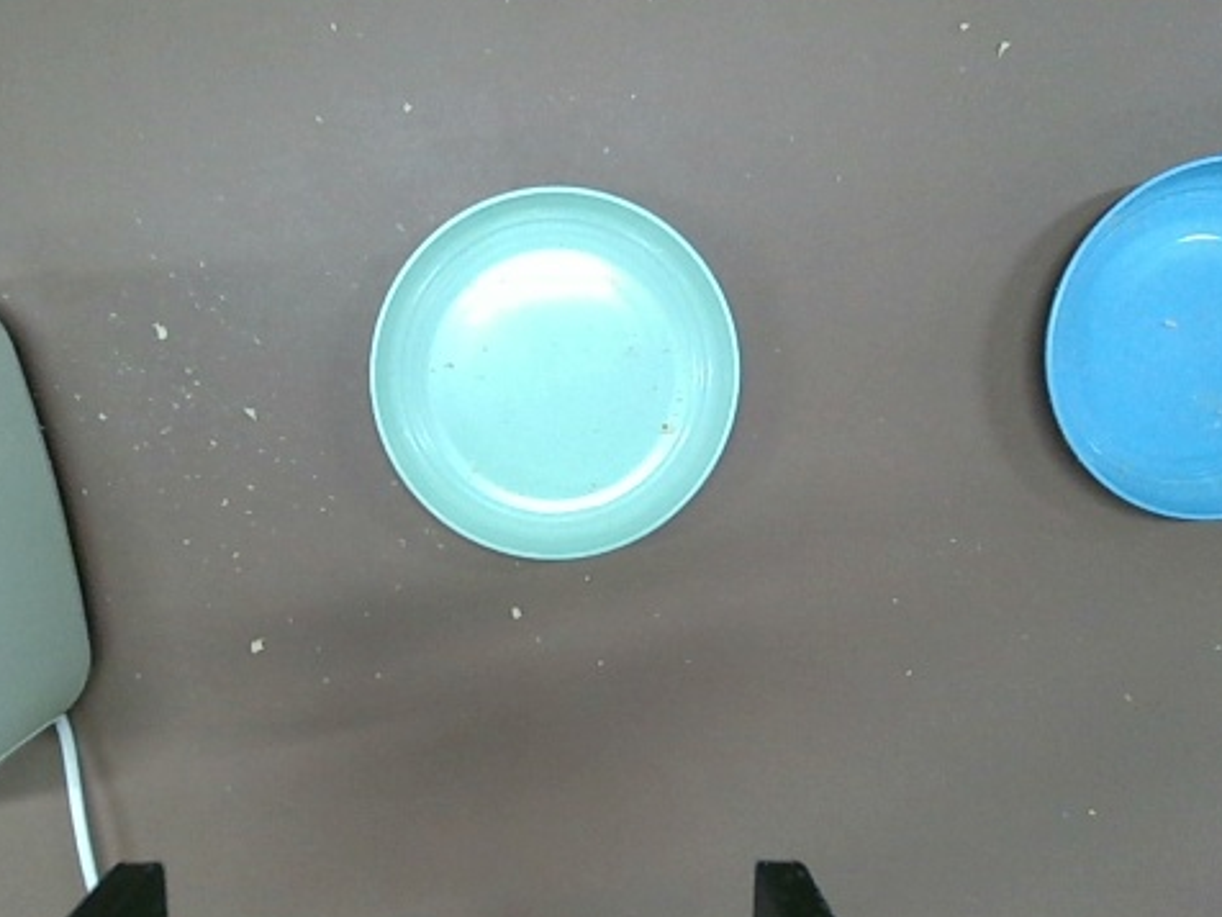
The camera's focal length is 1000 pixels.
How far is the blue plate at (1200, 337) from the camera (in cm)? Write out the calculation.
Actual size ≈ 19.4 cm
Edges: (1191, 163), (1191, 520)
Size in pixels = 520 - 163 = 357 px
Depth = focal length * actual size / size in pixels = 1000 * 19.4 / 357 = 54.3 cm
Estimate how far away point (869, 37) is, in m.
0.53
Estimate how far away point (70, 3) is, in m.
0.52
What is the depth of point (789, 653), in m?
0.58
